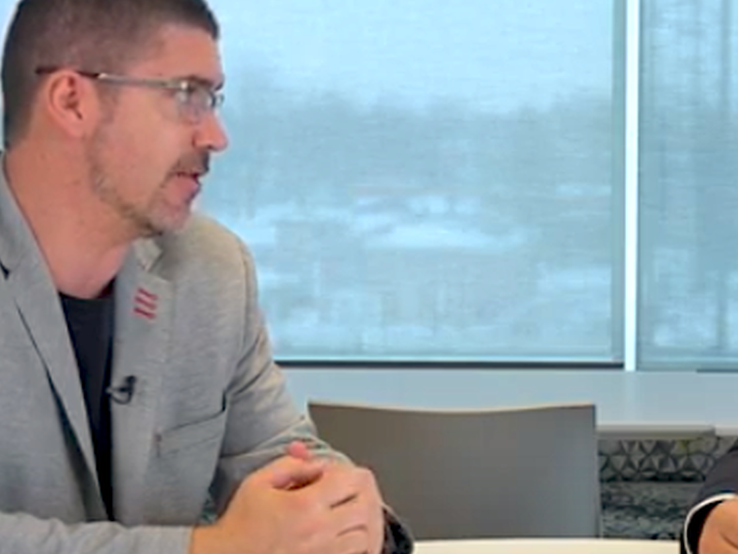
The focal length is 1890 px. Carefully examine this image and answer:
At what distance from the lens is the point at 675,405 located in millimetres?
3817

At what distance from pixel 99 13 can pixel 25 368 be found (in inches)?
15.8

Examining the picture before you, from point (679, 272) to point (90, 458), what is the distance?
10.4ft

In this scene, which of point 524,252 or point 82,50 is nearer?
point 82,50

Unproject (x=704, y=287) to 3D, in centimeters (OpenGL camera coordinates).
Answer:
(89, -3, -498)

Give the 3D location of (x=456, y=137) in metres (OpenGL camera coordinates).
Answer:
(0.23, 0.37, -5.01)

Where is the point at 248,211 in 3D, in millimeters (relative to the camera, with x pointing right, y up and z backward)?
(-319, 174, -5090)

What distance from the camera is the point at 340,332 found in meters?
5.09

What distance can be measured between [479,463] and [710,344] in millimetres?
2037

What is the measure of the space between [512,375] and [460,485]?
1.36 meters

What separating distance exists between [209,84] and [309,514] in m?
0.58

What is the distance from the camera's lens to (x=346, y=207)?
16.6ft

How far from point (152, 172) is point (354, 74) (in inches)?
116

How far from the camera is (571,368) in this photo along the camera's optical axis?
4854mm

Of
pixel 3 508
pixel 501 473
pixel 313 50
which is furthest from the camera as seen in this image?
pixel 313 50

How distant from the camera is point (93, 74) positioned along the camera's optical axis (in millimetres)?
2093

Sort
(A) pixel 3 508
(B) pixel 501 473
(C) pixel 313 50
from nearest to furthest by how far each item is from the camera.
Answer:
1. (A) pixel 3 508
2. (B) pixel 501 473
3. (C) pixel 313 50

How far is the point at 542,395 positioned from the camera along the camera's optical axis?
399 cm

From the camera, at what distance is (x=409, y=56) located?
4.99 metres

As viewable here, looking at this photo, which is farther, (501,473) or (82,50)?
(501,473)

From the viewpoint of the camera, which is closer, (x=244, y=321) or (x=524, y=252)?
(x=244, y=321)

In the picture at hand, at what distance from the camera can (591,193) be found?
5.01 m

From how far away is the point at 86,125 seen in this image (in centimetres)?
210
